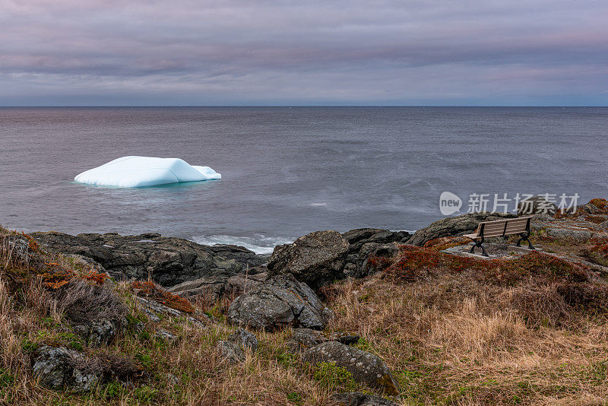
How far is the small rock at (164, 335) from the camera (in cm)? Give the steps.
Edge pixels: (155, 331), (175, 340)
True size ≈ 31.5 cm
Size in pixels = √((175 − 155)² + (340 − 331)²) = 22 px
Focal length ≈ 420 px
Depth = focal length × true size ÷ size in pixels = 420 × 31.5 ÷ 22 = 601.4 cm
